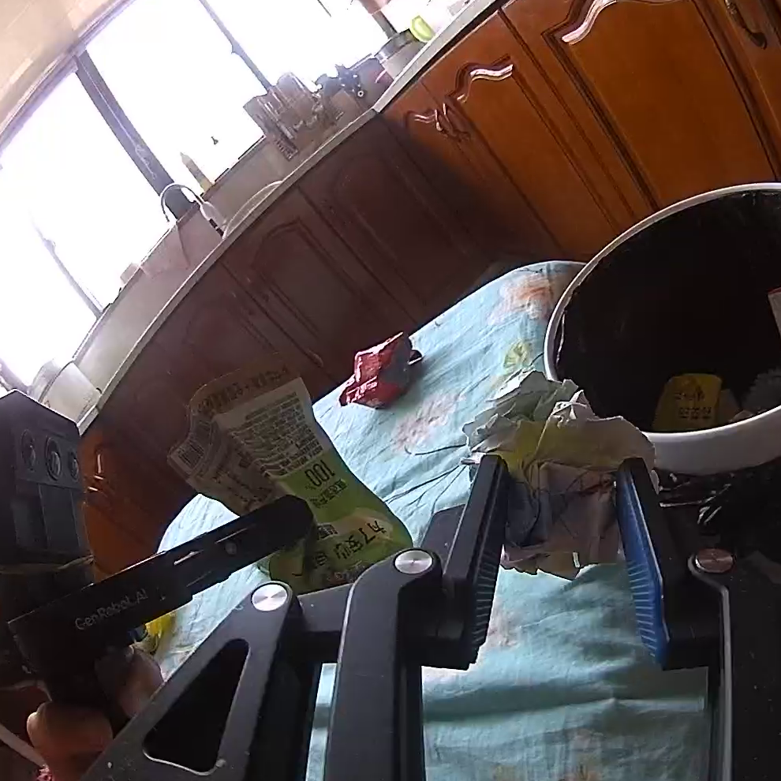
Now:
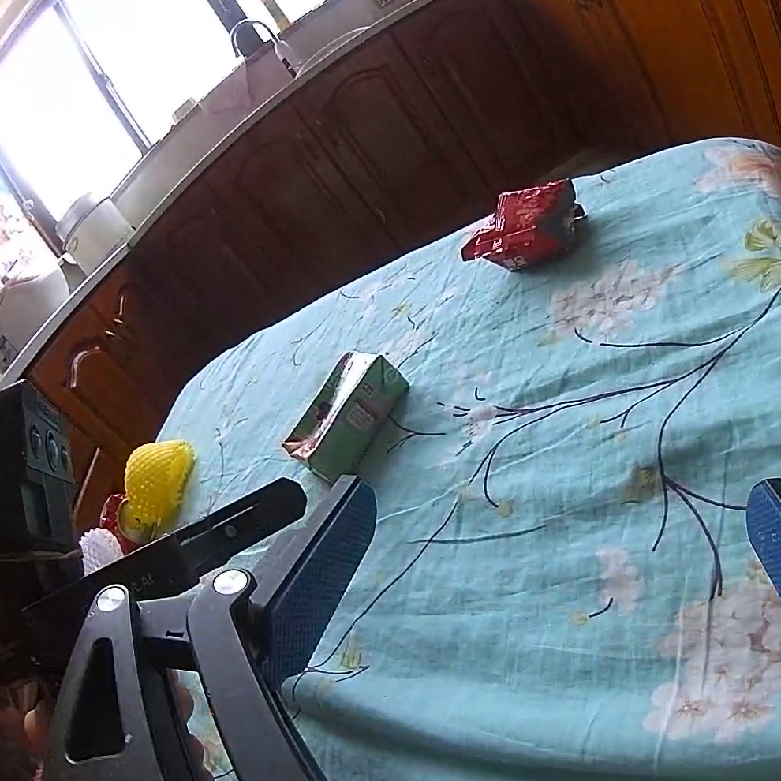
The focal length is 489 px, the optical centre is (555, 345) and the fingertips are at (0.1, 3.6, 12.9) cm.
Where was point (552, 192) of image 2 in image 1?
[390, 347]
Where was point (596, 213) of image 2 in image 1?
[429, 353]
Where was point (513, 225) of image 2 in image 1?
[364, 377]
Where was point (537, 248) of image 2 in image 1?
[382, 391]
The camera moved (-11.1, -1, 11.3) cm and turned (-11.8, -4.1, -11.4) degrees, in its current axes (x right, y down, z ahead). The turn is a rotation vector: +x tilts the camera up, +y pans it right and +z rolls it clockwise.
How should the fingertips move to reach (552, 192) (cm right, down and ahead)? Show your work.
Match in image 1: (390, 347)
Lens distortion: too large to triangulate
Depth ≈ 32.5 cm
Right of the camera ≈ -0.2 cm
Down from the camera ≈ -10.5 cm
Offset = (right, down, depth) - fingertips = (-0.2, -10.5, 32.5) - (0.1, 3.6, 12.9) = (-0.3, -14.1, 19.6) cm
Between the fingers? no
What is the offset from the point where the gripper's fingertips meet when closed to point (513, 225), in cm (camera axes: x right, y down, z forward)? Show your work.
Match in image 1: (364, 377)
Lens distortion: too large to triangulate
Depth ≈ 31.5 cm
Right of the camera ≈ -2.8 cm
Down from the camera ≈ -7.9 cm
Offset = (right, down, depth) - fingertips = (-2.8, -7.9, 31.5) - (0.1, 3.6, 12.9) = (-2.9, -11.5, 18.6) cm
Between the fingers? no
